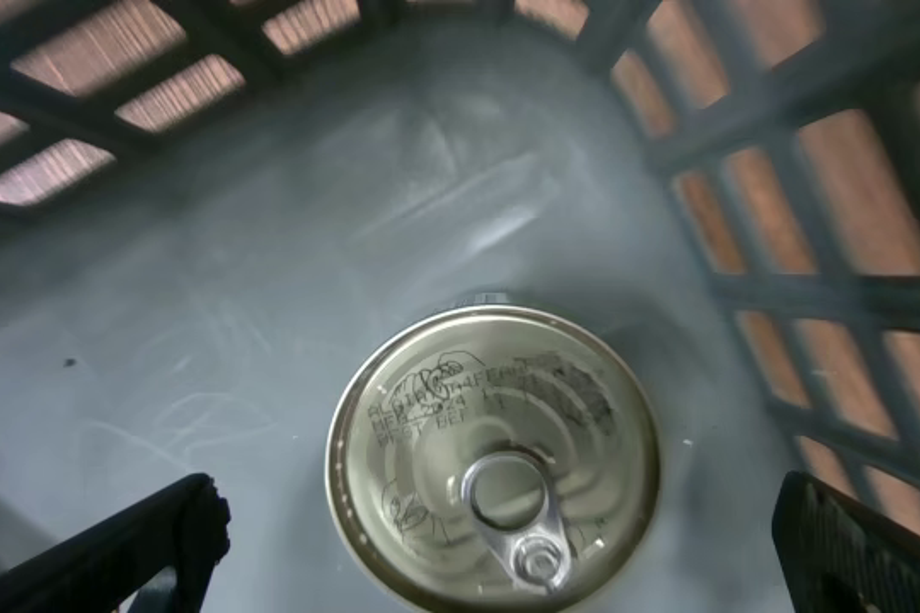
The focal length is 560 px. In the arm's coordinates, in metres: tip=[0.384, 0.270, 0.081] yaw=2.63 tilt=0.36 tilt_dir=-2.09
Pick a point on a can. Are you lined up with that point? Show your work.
Can: at (493, 469)
Spot straight below the gripper: (495, 451)
Offset right in the image ≈ -0.001 m
Offset up in the image ≈ -0.004 m
Image right, in the arm's axes = (cos(yaw), sin(yaw)) = (cos(2.63), sin(2.63)) = (-0.872, 0.490)
Image up, in the arm's axes = (-sin(yaw), cos(yaw)) = (-0.490, -0.872)
Move = offset right · image right + offset up · image up = -0.001 · (-0.872, 0.490) + (-0.004) · (-0.490, -0.872) = (0.003, 0.003) m
New position = tip + move = (0.384, 0.270) + (0.003, 0.003) = (0.387, 0.273) m
Distance to move = √(0.003² + 0.003²) = 0.004 m
Lined up (within 0.02 m)? 0.004 < 0.02, so yes
